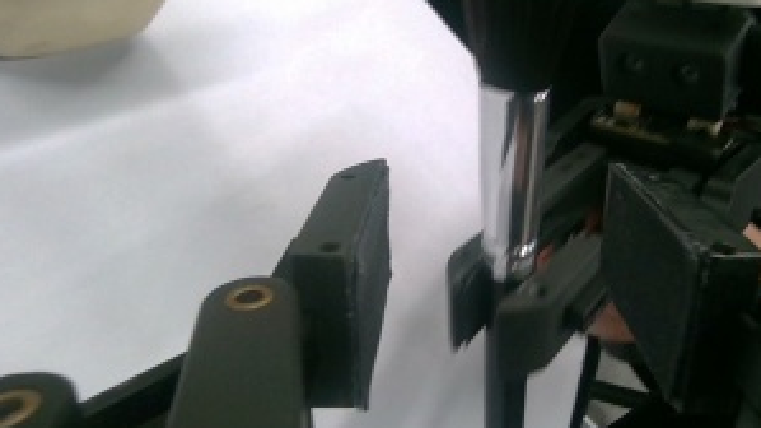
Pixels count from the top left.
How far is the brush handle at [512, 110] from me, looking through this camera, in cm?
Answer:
11.8 cm
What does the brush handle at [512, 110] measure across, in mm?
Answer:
13 mm
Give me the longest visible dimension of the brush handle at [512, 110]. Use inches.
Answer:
1.7 in
